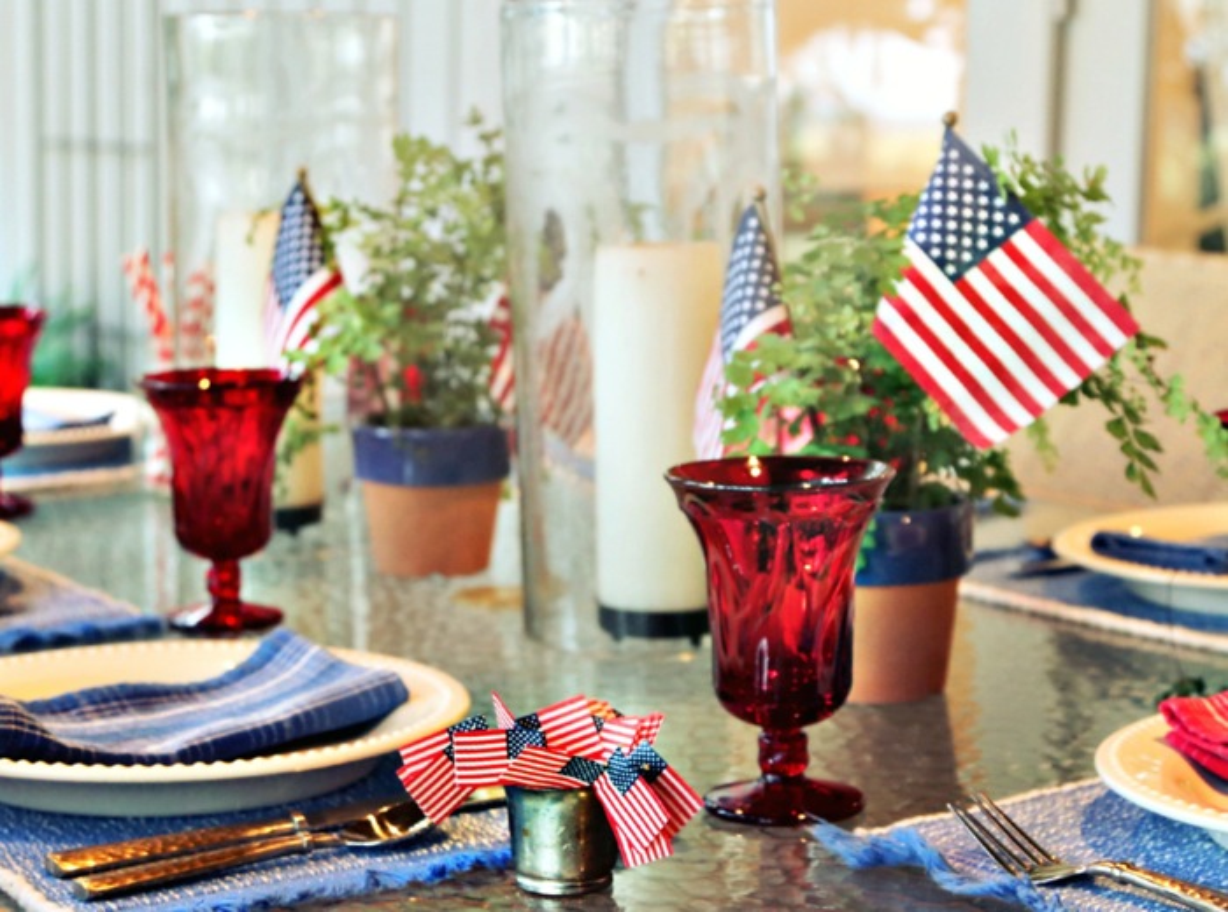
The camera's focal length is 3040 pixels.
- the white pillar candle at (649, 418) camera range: 1728 millimeters
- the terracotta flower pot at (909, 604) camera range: 1609 millimeters
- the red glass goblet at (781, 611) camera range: 1377 millimeters
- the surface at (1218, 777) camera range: 1390 millimeters
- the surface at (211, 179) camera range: 2145 millimeters
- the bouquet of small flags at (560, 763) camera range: 1282 millimeters
